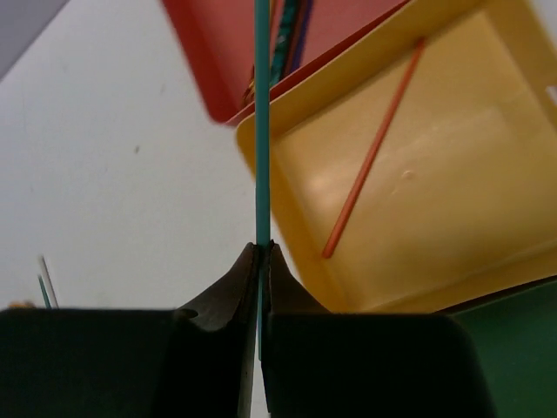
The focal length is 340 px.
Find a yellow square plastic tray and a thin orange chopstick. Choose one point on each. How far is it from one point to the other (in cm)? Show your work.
Yellow square plastic tray: pixel (452, 174), depth ≈ 25.6 cm
Thin orange chopstick: pixel (374, 148), depth ≈ 27.8 cm
Gap across the image ≈ 5.8 cm
Depth gap = 27.8 − 25.6 = 2.2 cm
Straight-line distance = √(gap across the image² + depth gap²) = √(5.8² + 2.2²) = 6.2 cm
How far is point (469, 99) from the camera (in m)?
0.25
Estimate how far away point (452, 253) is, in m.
0.26
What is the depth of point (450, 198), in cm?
25.7
